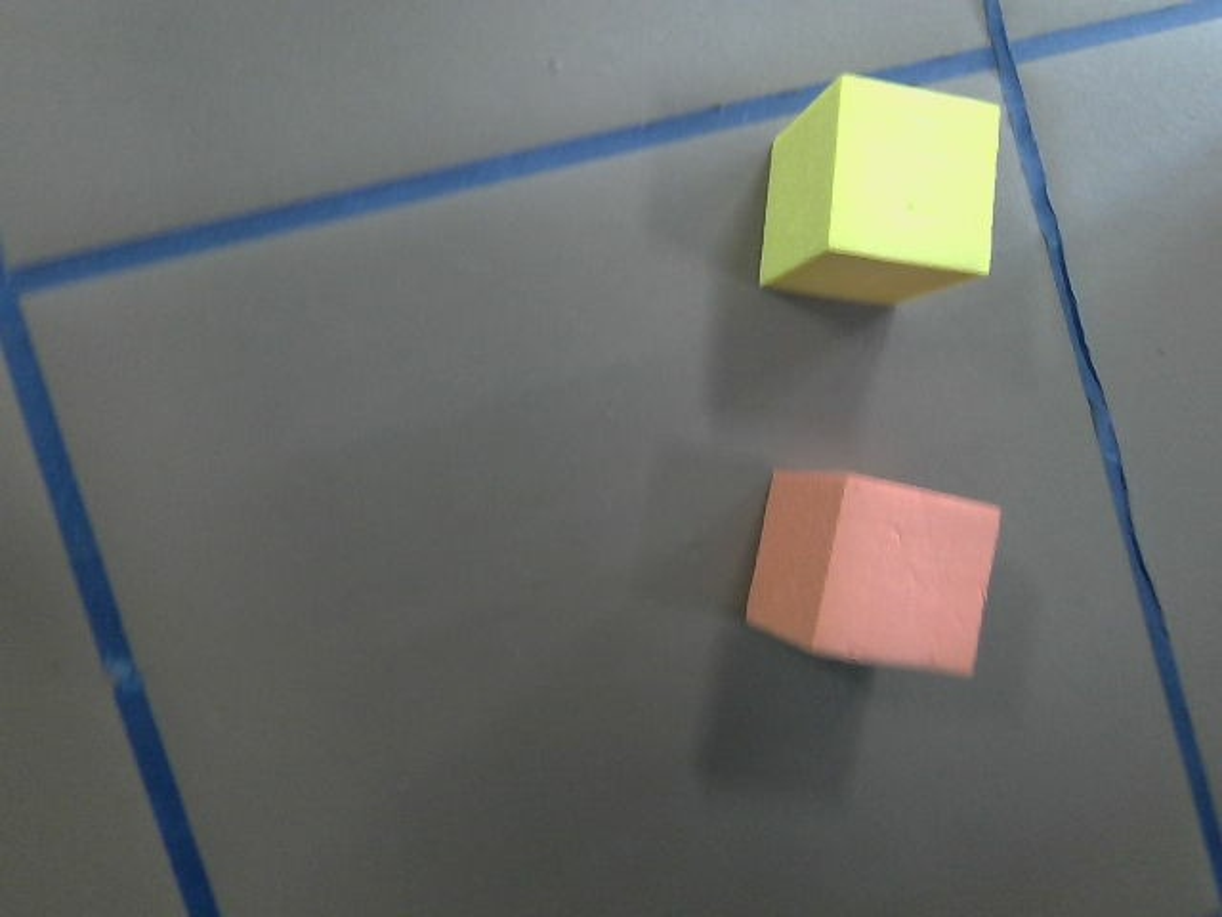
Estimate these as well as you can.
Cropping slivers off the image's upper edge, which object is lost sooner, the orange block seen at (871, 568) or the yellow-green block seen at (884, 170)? the yellow-green block
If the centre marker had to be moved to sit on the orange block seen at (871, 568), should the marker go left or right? right
